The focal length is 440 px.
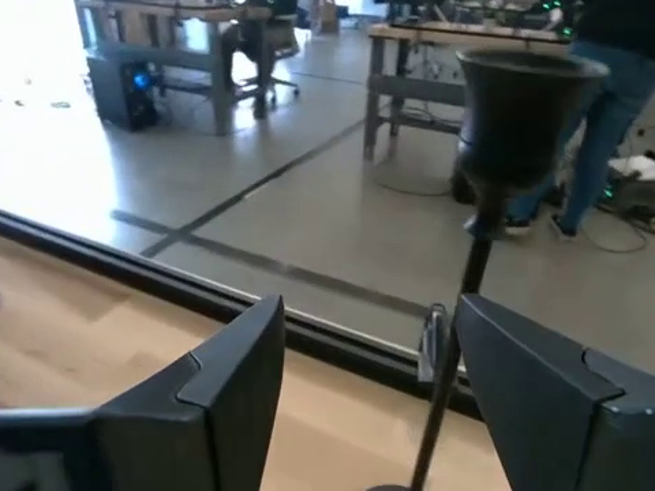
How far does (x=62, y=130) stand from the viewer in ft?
10.958

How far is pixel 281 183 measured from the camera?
269.1cm

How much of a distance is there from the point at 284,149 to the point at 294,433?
118.68 inches

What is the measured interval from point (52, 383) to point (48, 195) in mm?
2540

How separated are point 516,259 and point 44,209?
7.831 feet

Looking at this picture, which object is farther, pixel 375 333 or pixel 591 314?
pixel 591 314

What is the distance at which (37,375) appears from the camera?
314 mm

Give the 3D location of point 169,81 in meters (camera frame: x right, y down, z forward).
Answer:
(-1.262, -1.320, 3.580)

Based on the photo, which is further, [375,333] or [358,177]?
[358,177]

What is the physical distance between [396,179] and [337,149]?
615 mm

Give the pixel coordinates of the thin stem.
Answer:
(452, 362)

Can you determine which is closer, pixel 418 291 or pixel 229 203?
pixel 418 291

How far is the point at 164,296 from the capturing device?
389mm

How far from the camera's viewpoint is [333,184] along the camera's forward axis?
270.6 centimetres

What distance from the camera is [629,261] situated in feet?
6.937

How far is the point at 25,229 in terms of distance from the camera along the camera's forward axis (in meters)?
0.453

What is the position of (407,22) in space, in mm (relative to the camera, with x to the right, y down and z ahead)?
(504, -1405, 2767)

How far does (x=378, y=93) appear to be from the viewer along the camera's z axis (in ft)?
9.606
